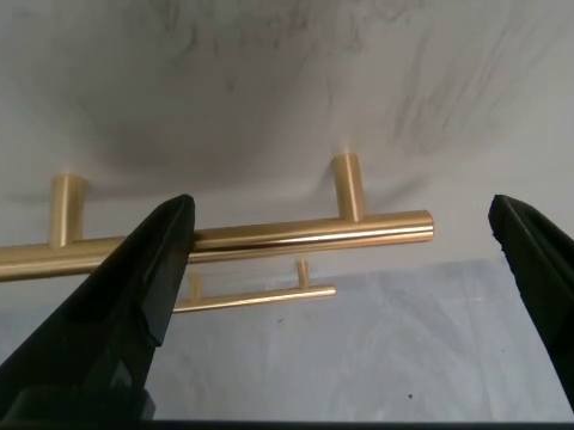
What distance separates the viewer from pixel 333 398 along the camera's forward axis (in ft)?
1.575

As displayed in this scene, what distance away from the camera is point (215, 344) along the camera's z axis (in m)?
0.498

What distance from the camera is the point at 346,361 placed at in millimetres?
492

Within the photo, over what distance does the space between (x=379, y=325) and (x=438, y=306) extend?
8.5 cm

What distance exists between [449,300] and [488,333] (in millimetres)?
67

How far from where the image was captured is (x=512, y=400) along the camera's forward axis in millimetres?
480

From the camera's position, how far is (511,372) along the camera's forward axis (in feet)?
1.607

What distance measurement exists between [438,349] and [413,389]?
0.200ft

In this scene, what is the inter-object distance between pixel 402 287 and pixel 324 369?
14.8 centimetres

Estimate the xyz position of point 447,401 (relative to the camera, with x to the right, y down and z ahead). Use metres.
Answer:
(0.203, 0.237, 0.479)

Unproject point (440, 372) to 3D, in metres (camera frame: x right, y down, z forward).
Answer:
(0.198, 0.203, 0.489)

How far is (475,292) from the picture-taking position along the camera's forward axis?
517 millimetres

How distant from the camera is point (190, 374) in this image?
0.488m

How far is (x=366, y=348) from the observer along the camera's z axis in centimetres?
49.6

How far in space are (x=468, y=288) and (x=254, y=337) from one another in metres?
0.294

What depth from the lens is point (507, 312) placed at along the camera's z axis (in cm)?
51.1

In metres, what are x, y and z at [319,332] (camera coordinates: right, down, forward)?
(0.043, 0.151, 0.501)
